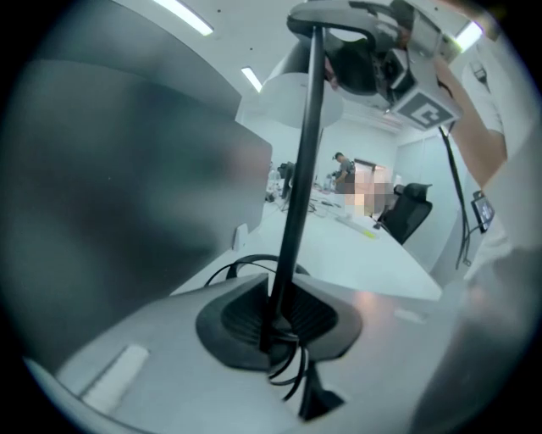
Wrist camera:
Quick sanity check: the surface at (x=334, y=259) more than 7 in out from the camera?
Yes

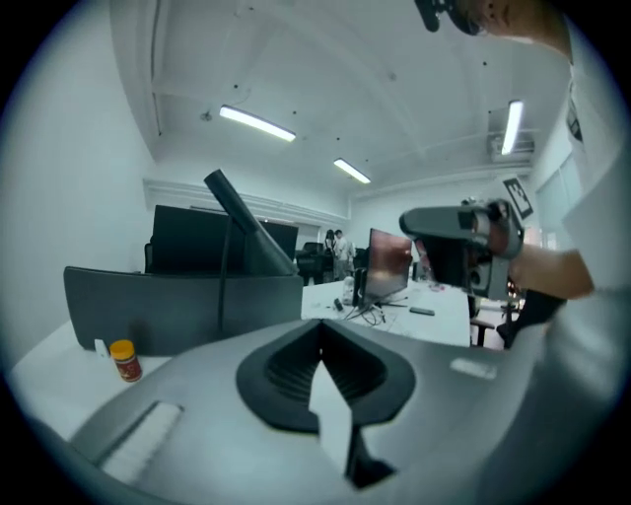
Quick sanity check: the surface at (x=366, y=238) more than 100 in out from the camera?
Yes

